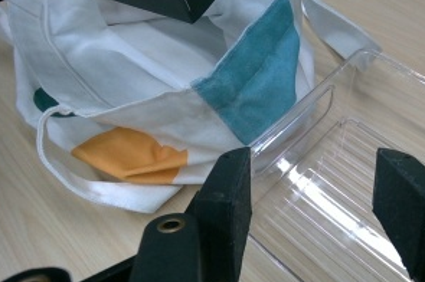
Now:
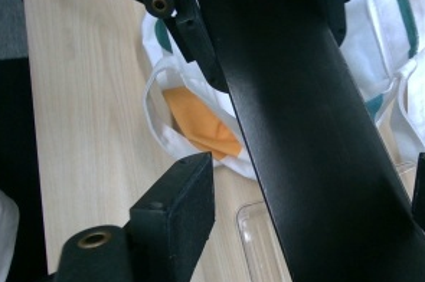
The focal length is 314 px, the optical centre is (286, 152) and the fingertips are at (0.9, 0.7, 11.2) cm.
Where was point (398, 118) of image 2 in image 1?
[317, 15]
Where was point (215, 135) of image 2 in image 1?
[153, 160]
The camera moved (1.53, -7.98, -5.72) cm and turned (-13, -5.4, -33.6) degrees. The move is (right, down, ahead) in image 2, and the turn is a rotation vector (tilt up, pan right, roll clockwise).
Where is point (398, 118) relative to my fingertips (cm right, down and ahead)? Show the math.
Match in image 1: (317, 15)
Lens distortion: small
Without the rotation = (317, 15) rotated by (13, 5.4, 33.6) degrees = (456, -23)
Parallax in y = -23 - 118 = -141 px
Pixels from centre = -23 - 152 = -175 px
Depth = (focal length * move down - pixels from centre * move ahead) / parallax = (314 * (-7.98) - (-175) * (-5.72)) / (-141) = (-2505.72 - 1001) / (-141) = -3506.72 / (-141) = 24.9 cm
Right of the camera = (x - centre x) * depth / focal length = (398 - 286) * 24.9 / 314 = 8.9 cm
Down from the camera = (y - centre y) * depth / focal length = (118 - 152) * 24.9 / 314 = -2.7 cm
Offset = (right, down, depth) - fingertips = (8.9, -2.7, 24.9) - (0.9, 0.7, 11.2) = (8.0, -3.4, 13.7) cm
Between the fingers? no
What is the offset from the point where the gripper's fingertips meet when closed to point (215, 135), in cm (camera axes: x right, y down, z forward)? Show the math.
Match in image 1: (153, 160)
Lens distortion: small
Without the rotation = (153, 160) rotated by (13, 5.4, 33.6) degrees = (218, 24)
Parallax in y = 24 - 135 = -111 px
Pixels from centre = 24 - 152 = -128 px
Depth = (focal length * move down - pixels from centre * move ahead) / parallax = (314 * (-7.98) - (-128) * (-5.72)) / (-111) = (-2505.72 - 732.16) / (-111) = -3237.88 / (-111) = 29.2 cm
Right of the camera = (x - centre x) * depth / focal length = (215 - 286) * 29.2 / 314 = -6.6 cm
Down from the camera = (y - centre y) * depth / focal length = (135 - 152) * 29.2 / 314 = -1.6 cm
Offset = (right, down, depth) - fingertips = (-6.6, -1.6, 29.2) - (0.9, 0.7, 11.2) = (-7.5, -2.3, 18.0) cm
Between the fingers? no
